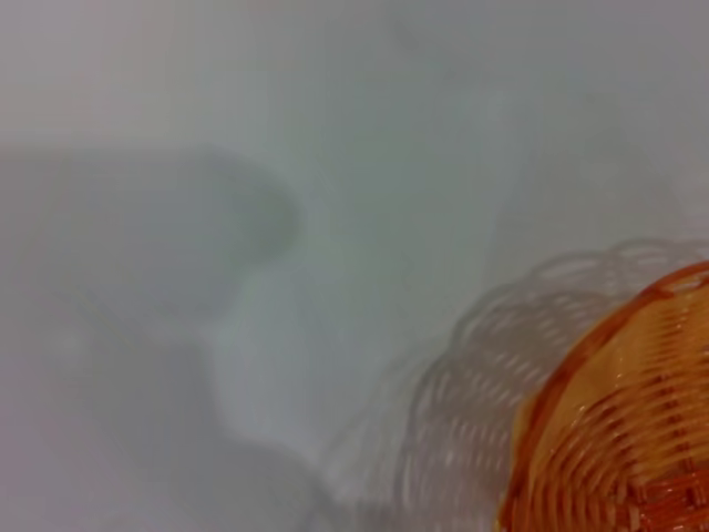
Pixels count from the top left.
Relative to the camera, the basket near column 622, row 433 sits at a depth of 21.0 cm.
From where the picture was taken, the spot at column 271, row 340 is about 20.2 cm away.
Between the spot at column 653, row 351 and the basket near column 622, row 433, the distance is 2.8 cm.
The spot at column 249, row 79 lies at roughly 21.4 cm from the camera.
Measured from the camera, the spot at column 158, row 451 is 18.9 cm away.
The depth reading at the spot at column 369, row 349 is 21.0 cm.
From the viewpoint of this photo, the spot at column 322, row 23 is 22.3 cm away.
